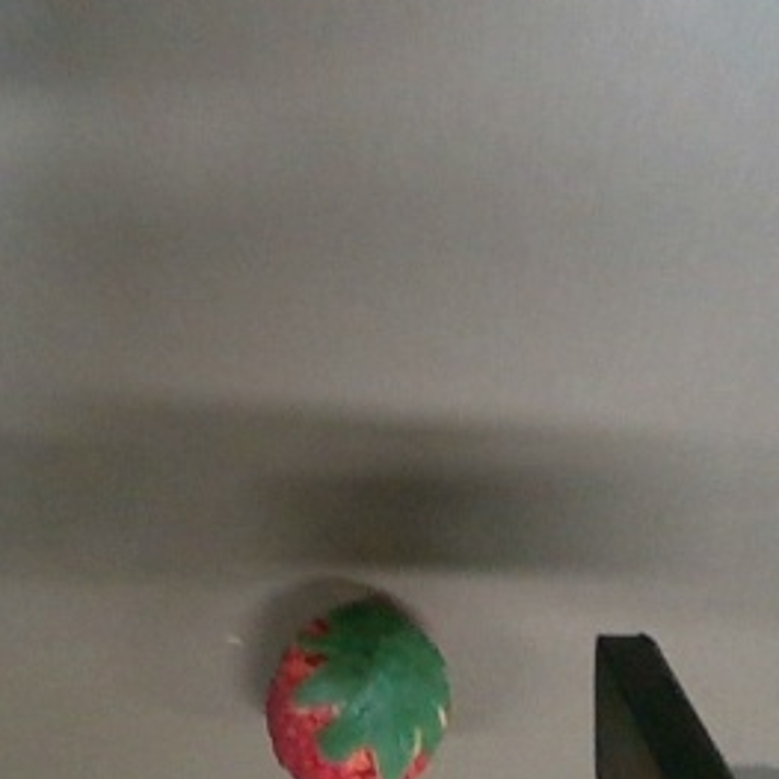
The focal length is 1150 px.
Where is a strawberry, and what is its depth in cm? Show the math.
Position in the image: (359, 691)
Edge pixels: (290, 773), (426, 636)
Span in the image = sqrt((426 - 290)^2 + (773 - 636)^2) = 193 px
Real span ≈ 3.2 cm
Depth = focal length * real span / span in the image = 1150 * 3.2 / 193 = 19.1 cm
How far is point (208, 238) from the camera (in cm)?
18.6
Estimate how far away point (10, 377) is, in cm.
19.5
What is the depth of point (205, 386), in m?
0.20
